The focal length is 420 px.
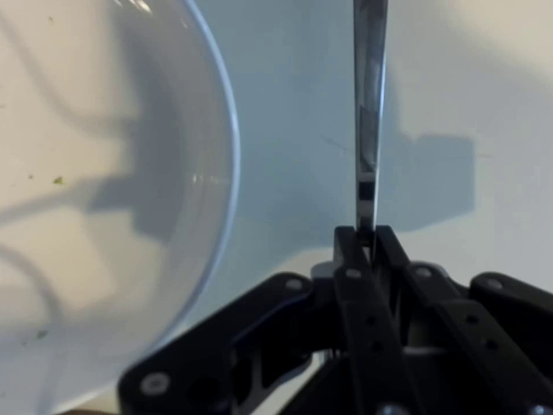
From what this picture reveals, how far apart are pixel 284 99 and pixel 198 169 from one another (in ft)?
0.16

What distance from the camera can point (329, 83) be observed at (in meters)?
0.18

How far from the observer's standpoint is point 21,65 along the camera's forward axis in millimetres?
177

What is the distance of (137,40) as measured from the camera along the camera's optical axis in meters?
0.17

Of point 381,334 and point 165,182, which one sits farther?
point 165,182

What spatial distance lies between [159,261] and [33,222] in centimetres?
5.6

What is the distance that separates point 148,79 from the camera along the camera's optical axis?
177 millimetres

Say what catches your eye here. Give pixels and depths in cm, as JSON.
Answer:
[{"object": "silver fork", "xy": [368, 97], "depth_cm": 15.3}]

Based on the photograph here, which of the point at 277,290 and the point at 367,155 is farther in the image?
the point at 367,155

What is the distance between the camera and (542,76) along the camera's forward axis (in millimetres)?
181

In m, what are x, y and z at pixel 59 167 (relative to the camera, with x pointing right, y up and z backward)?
(-0.092, 0.017, -0.181)

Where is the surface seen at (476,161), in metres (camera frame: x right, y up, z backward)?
(0.088, 0.020, -0.185)

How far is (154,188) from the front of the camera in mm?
180

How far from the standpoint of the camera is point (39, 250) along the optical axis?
182mm

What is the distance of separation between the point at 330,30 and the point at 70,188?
0.13 metres

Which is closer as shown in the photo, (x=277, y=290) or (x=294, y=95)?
(x=277, y=290)

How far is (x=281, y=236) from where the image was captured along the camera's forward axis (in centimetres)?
18.9

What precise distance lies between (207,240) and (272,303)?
73 millimetres
